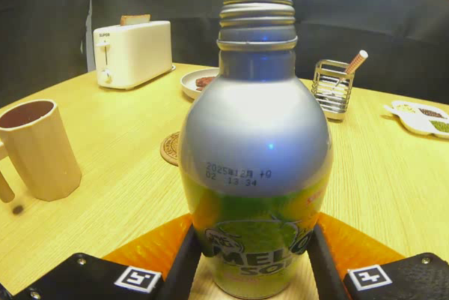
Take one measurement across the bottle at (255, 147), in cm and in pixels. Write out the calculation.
Physical span ≈ 5.7 cm
Opposite edges: (180, 147), (331, 147)
Span in the image = 331 - 180 = 151 px
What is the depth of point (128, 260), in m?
0.080
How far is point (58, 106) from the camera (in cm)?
41.3
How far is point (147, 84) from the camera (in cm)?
56.4
